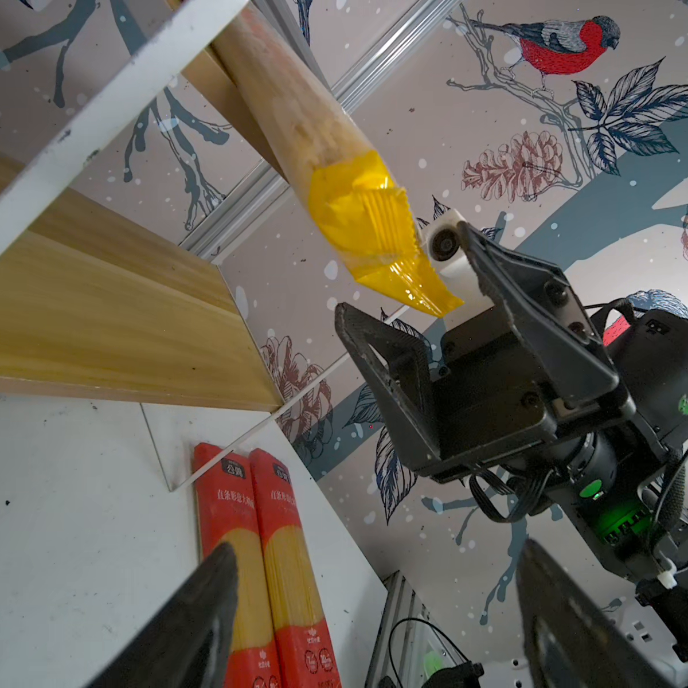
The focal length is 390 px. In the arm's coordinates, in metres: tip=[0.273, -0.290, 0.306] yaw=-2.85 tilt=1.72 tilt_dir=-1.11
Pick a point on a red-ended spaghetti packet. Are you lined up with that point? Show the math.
Red-ended spaghetti packet: pixel (306, 655)
Where the gripper would land if it went straight down: below the picture
Error right in the picture ~ 0.200 m
Error up in the picture ~ 0.243 m
Picture right, in the arm's axes = (cos(yaw), sin(yaw)) = (cos(-2.85), sin(-2.85)) = (-0.958, -0.287)
Picture up, in the arm's axes = (-sin(yaw), cos(yaw)) = (0.287, -0.958)
Move = error right * picture right + error up * picture up = 0.200 * (-0.958, -0.287) + 0.243 * (0.287, -0.958) = (-0.122, -0.290) m
Goal = tip + move = (0.273, -0.290) + (-0.122, -0.290) = (0.151, -0.580) m
Distance to move = sqrt((-0.122)**2 + (-0.290)**2) = 0.315 m
Lined up (within 0.02 m)? 0.315 >= 0.02, so no
